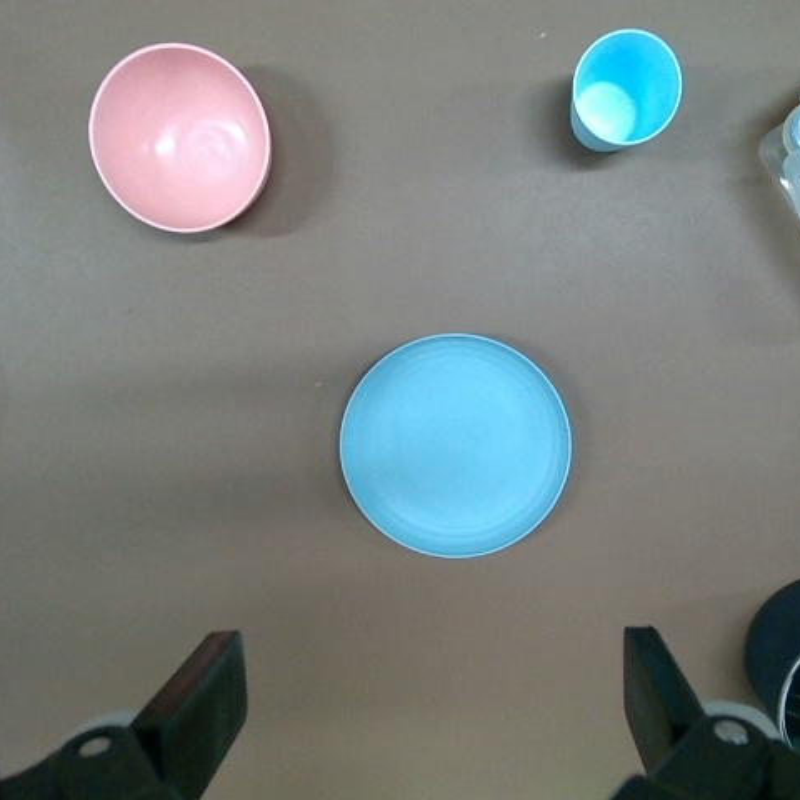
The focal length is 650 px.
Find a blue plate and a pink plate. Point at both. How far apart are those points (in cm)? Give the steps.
Blue plate: pixel (454, 424), depth ~ 58.0 cm
Pink plate: pixel (180, 137), depth ~ 53.0 cm
Offset across the image ~ 32.8 cm
Depth offset = 58.0 - 53.0 = 5.0 cm
Distance = sqrt(offset across the image**2 + depth offset**2) = sqrt(32.8**2 + 5.0**2) = 33.2 cm
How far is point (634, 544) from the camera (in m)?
0.604
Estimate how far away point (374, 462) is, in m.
0.581
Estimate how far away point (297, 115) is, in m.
0.538
